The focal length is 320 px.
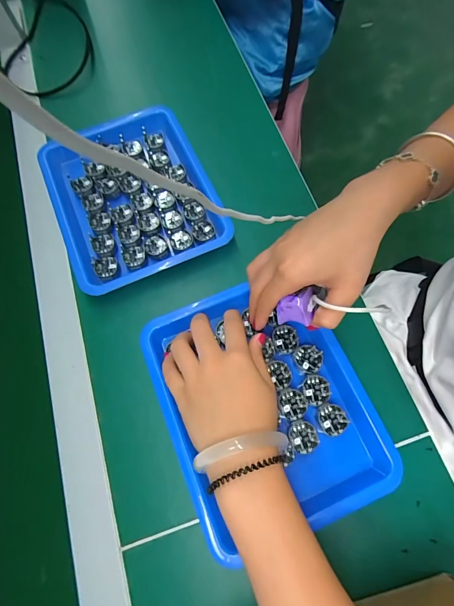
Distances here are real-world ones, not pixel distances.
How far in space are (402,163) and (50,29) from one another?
1.858 ft

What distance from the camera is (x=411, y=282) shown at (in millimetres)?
398

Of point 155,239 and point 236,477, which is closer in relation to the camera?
point 236,477

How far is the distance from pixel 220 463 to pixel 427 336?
0.23 m

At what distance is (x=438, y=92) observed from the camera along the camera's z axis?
56.95 inches

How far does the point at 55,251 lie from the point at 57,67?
0.30 metres

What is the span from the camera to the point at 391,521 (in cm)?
28.5

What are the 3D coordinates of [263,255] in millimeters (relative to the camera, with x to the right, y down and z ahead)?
(33, -42, 288)

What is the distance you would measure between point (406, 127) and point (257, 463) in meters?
1.58

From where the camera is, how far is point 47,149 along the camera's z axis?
15.24 inches

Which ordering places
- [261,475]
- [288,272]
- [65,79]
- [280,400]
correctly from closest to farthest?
1. [261,475]
2. [288,272]
3. [280,400]
4. [65,79]

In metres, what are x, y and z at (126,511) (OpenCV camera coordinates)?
(-0.089, 0.184, 0.287)

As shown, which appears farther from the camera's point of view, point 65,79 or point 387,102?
point 387,102

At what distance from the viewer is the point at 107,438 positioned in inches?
12.04

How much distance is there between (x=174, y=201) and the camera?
0.38 meters

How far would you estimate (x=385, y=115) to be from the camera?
4.422 feet

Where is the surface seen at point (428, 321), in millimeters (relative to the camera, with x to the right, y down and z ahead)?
(191, 17, 308)

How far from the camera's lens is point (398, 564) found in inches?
10.71

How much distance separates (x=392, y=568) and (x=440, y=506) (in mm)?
67

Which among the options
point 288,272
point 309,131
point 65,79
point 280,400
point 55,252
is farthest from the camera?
point 309,131

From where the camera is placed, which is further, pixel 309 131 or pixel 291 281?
pixel 309 131

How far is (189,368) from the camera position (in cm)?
25.6

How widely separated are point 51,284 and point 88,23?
1.432ft
